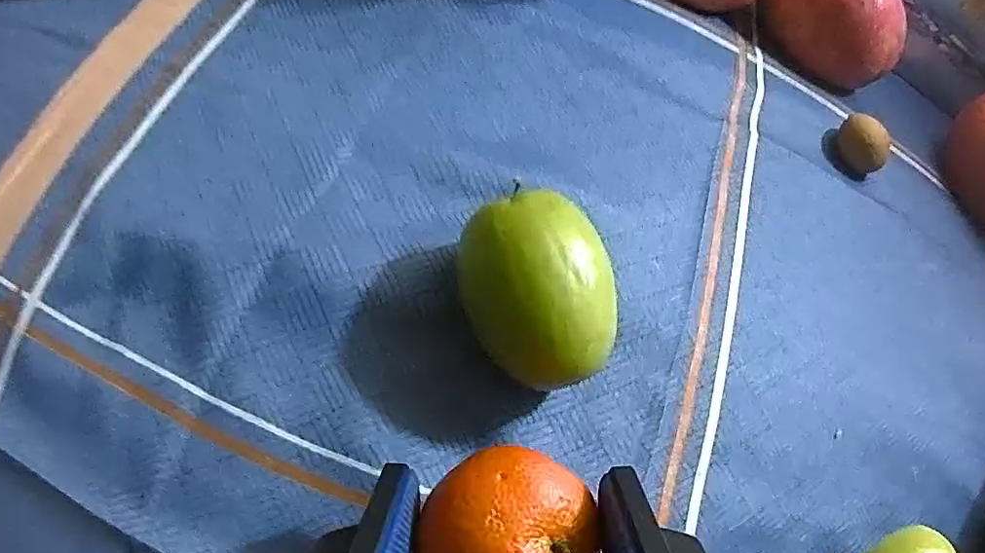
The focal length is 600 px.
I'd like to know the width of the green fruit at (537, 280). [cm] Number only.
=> 3.7
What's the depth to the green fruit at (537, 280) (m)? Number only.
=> 0.136
